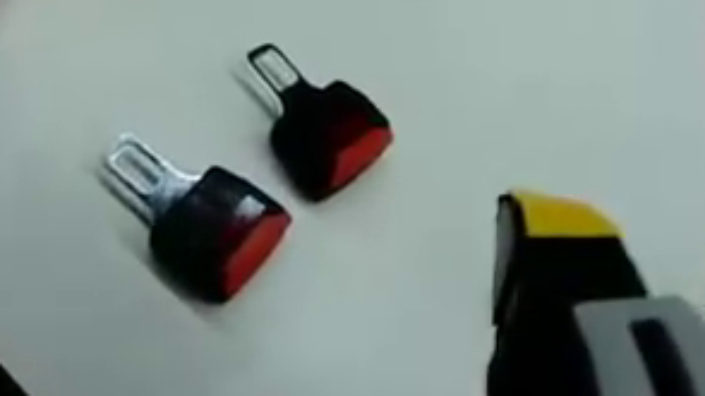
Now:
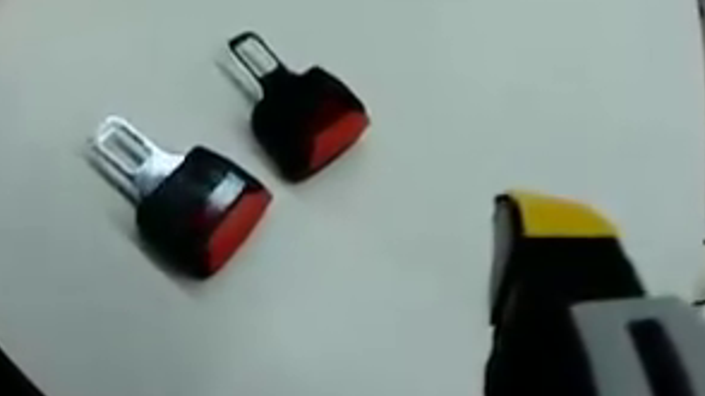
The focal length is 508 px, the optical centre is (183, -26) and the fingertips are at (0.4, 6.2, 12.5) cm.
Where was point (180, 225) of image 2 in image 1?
[195, 246]
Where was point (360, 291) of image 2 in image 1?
[380, 314]
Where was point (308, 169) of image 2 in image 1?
[329, 188]
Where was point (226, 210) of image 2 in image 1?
[244, 232]
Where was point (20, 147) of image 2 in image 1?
[28, 162]
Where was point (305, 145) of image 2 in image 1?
[327, 163]
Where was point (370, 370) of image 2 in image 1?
[386, 393]
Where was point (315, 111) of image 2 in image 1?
[337, 128]
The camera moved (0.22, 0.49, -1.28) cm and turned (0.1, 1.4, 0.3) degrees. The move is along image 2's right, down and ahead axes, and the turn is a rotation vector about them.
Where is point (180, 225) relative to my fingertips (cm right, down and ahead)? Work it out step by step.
In image 1: (195, 246)
Lens distortion: too large to triangulate
Depth by eye: about 19.7 cm
Right of the camera: about -0.1 cm
Down from the camera: about 10.6 cm
Offset = (right, down, depth) - fingertips = (-0.1, 10.6, 19.7) - (0.4, 6.2, 12.5) = (-0.5, 4.4, 7.2) cm
Between the fingers? no
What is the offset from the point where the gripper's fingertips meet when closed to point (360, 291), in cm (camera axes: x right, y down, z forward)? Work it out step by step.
In image 1: (380, 314)
Lens distortion: too large to triangulate
Depth by eye: about 20.2 cm
Right of the camera: about 8.7 cm
Down from the camera: about 15.5 cm
Offset = (right, down, depth) - fingertips = (8.7, 15.5, 20.2) - (0.4, 6.2, 12.5) = (8.3, 9.3, 7.7) cm
Between the fingers? no
